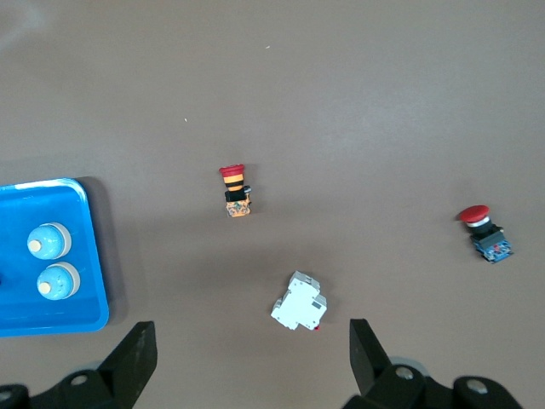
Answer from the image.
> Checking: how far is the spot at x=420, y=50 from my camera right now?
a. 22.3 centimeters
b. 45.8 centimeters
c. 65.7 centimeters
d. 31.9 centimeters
b.
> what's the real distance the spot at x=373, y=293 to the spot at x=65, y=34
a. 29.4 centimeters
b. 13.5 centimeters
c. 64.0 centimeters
c.
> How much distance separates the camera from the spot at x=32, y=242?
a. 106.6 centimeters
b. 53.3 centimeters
b.
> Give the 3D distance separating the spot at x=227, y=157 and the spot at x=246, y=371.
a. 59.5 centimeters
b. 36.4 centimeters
b.
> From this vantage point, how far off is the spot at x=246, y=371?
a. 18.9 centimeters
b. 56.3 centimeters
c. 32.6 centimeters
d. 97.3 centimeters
b.
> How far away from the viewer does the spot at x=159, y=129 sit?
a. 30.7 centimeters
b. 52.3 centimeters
b.
